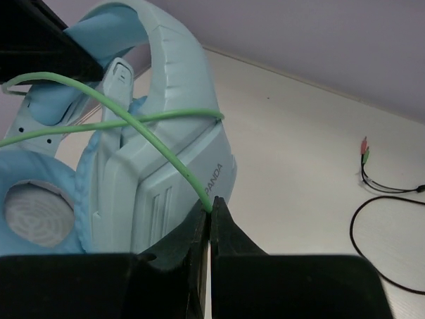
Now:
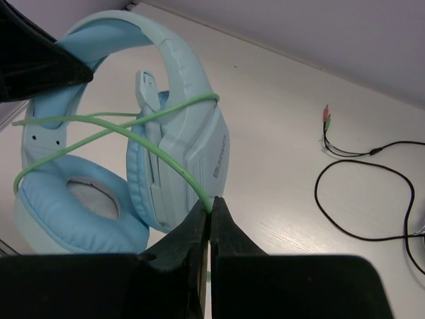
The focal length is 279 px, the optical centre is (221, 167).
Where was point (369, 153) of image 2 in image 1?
[416, 189]
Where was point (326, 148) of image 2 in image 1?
[364, 182]
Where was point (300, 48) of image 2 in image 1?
[336, 80]
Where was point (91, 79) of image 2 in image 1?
moved
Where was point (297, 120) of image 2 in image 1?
[331, 152]
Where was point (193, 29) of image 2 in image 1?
[230, 66]
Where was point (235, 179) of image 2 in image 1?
[261, 210]
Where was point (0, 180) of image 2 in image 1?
hidden
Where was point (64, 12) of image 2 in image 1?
hidden
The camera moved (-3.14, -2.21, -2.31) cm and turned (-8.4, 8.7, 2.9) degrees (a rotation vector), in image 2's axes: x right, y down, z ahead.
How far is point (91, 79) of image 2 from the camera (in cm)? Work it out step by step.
Match in image 1: it moved, so can't triangulate
Depth ≈ 27.2 cm
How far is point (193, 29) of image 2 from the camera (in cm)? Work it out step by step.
Match in image 1: (230, 66)
Lens distortion: small
Corrected for the turn = (230, 66) rotated by (8.4, -8.7, -2.9) degrees = (180, 16)
Parallax in x = 180 − 193 = -13 px
Pixels from centre = 180 − 221 = -41 px
Depth = (focal length × move right − pixels from centre × move ahead) ÷ parallax = (279 × (-3.14) − (-41) × (-2.31)) ÷ (-13) = (-876.06 − 94.71) ÷ (-13) = -970.77 ÷ (-13) = 74.7 cm
